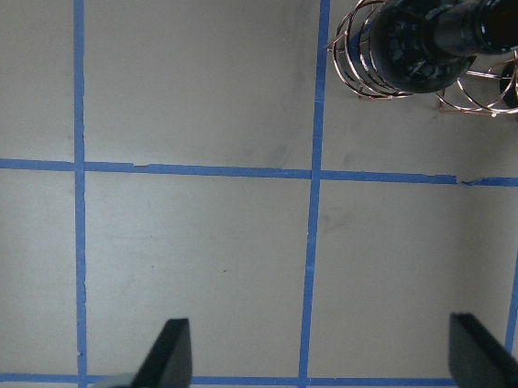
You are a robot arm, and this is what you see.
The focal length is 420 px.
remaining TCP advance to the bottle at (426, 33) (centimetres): 10
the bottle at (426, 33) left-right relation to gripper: right
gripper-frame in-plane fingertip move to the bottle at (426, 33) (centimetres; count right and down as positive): [7, -13]
